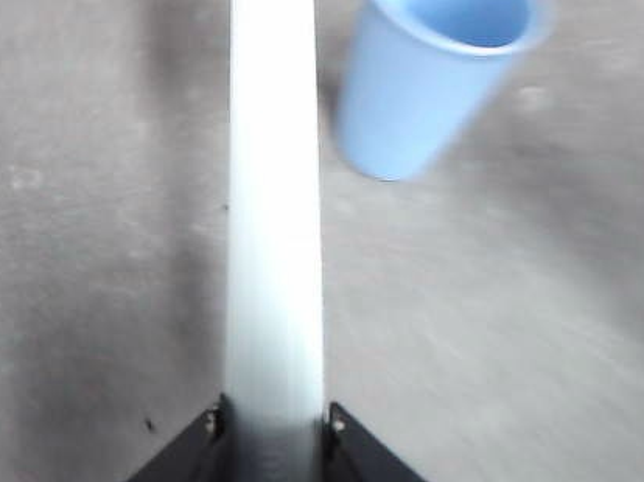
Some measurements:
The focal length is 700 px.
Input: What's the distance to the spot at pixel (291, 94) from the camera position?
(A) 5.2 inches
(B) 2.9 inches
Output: A
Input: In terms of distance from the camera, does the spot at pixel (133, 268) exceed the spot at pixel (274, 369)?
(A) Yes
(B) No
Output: A
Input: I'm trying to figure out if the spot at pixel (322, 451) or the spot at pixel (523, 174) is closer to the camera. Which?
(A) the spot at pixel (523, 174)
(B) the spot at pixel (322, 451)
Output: B
